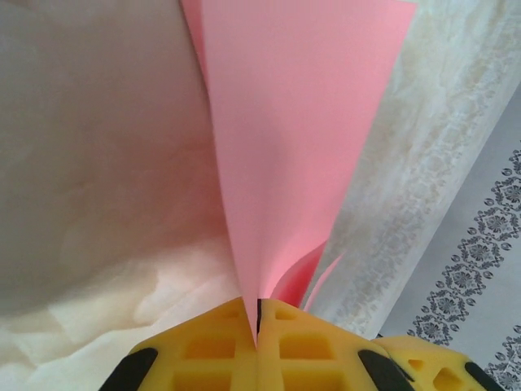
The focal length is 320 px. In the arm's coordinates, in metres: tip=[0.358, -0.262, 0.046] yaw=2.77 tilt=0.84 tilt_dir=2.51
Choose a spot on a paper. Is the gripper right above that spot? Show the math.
Paper: pixel (297, 69)
Going straight down, the gripper lands at: (192, 260)
Gap right in the image ≈ 0.046 m
Gap up in the image ≈ 0.055 m
Image right, in the arm's axes = (cos(yaw), sin(yaw)) = (cos(2.77), sin(2.77)) = (-0.932, 0.363)
Image up, in the arm's axes = (-sin(yaw), cos(yaw)) = (-0.363, -0.932)
Move = gap right × image right + gap up × image up = 0.046 × (-0.932, 0.363) + 0.055 × (-0.363, -0.932) = (-0.063, -0.035) m
Target = tip + move = (0.358, -0.262) + (-0.063, -0.035) = (0.295, -0.297) m
Distance to move = √((-0.063)² + (-0.035)²) = 0.072 m
Lined up (within 0.02 m)? 0.072 ≥ 0.02, so no
